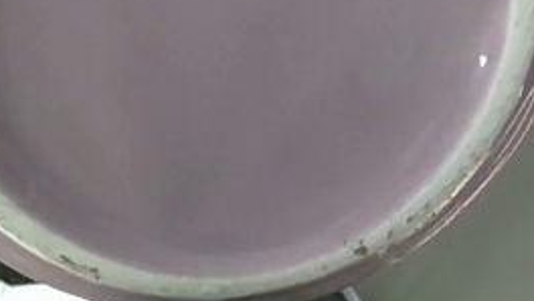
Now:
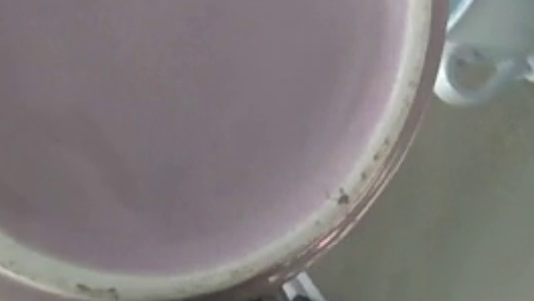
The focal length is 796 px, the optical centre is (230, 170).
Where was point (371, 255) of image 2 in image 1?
hidden
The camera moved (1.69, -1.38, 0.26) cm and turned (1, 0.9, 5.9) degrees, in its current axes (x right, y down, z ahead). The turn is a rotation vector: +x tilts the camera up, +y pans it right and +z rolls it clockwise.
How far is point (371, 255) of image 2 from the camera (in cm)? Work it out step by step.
Match in image 1: hidden, so can't triangulate
Depth by eye ≈ 58.0 cm
